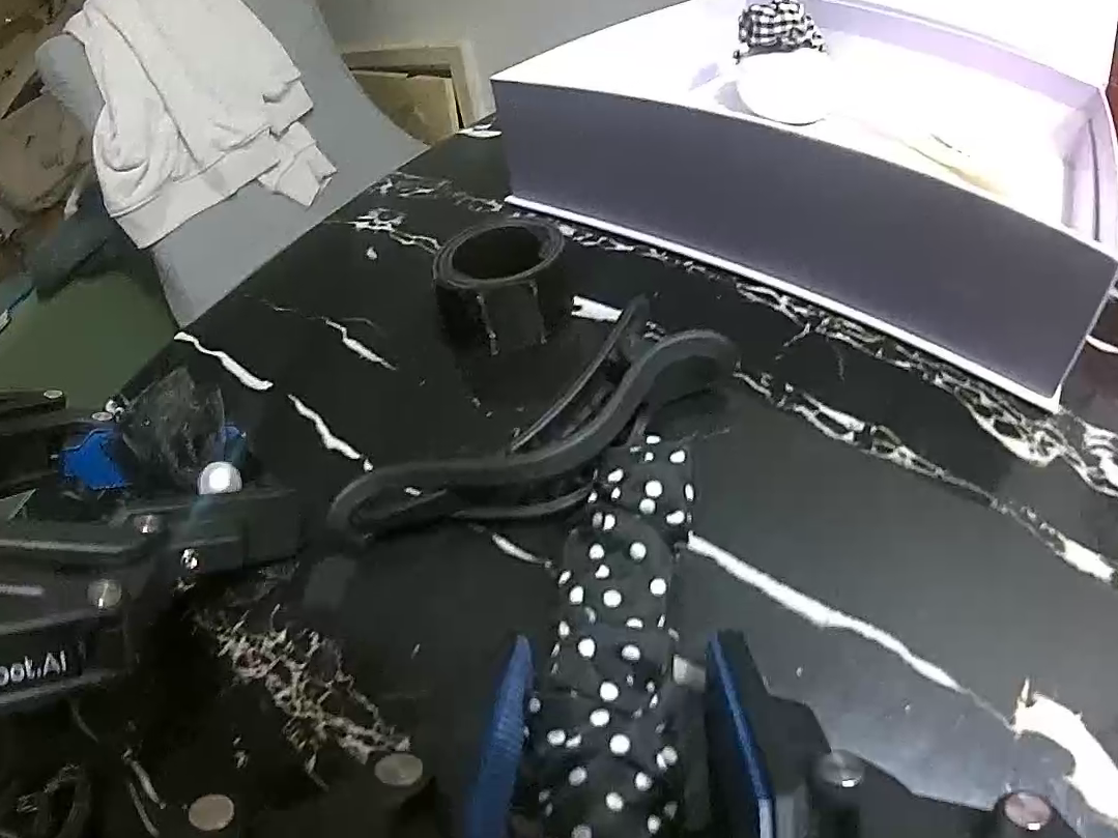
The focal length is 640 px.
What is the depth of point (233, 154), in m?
0.643
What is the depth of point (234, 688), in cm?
13.5
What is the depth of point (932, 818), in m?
0.066
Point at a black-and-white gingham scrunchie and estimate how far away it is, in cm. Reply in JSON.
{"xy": [768, 29], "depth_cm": 23.7}
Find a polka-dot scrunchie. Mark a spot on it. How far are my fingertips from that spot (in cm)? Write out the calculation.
Where the fingertips would meet: at (620, 657), depth ≈ 12.9 cm
Polka-dot scrunchie: at (607, 777), depth ≈ 9.6 cm
Forward = object depth - fingertip depth = 9.6 - 12.9 = -3.3 cm
Right of the fingertips ≈ -0.2 cm
Down from the fingertips ≈ 1.2 cm
Straight-line distance = √(forward² + right² + down²) = √((-3.3)² + (-0.2)² + 1.2²) = 3.5 cm
